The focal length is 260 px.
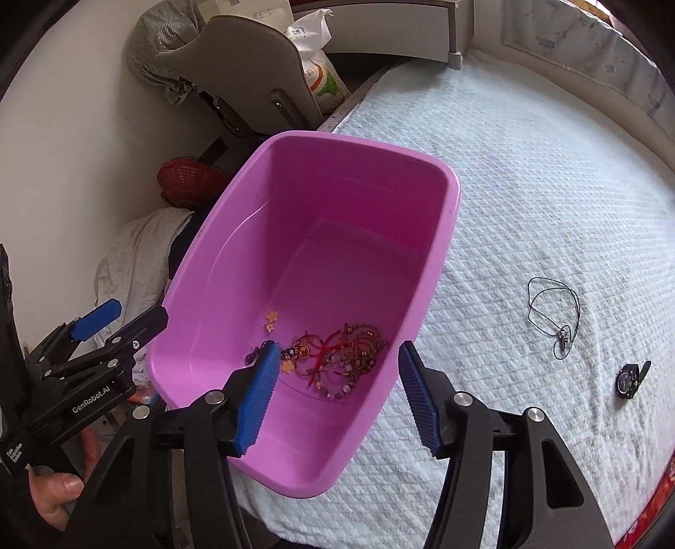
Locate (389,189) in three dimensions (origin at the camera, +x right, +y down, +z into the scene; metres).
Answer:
(0.063, -0.122, 0.303)

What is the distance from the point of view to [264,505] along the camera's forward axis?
31.5cm

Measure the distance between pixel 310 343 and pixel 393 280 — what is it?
0.160 metres

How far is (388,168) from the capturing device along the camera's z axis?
26.9cm

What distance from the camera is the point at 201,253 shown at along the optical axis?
271mm

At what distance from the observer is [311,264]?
426 mm

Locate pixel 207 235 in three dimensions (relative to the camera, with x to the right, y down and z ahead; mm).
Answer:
(-152, -60, 270)

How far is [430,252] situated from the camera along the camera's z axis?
0.205 meters

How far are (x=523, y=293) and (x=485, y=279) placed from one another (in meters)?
0.071

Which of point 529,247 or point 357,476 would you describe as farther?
point 529,247

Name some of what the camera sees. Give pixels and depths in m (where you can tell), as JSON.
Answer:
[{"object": "watch", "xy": [629, 380]}, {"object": "black cord necklace", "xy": [555, 315]}, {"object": "tangled jewelry", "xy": [342, 359], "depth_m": 0.369}]

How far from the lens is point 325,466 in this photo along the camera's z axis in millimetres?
172

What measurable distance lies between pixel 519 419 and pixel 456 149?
0.523 m

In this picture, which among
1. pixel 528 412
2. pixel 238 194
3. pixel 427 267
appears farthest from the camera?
pixel 238 194

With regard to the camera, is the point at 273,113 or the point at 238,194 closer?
the point at 238,194

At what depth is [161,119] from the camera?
2.348 feet

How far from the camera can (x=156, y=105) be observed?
0.652 m

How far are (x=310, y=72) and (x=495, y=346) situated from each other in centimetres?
70.8
